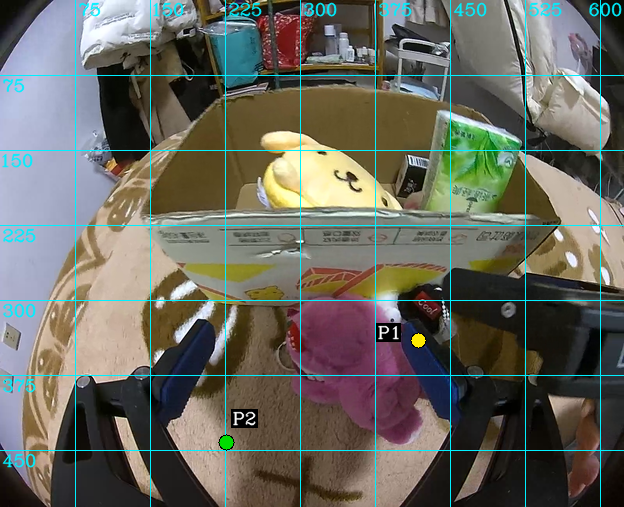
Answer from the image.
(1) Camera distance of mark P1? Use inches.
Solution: about 3.5 in
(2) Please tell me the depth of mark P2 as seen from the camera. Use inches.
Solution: about 5.0 in
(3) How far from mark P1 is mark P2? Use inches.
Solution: about 5.9 in
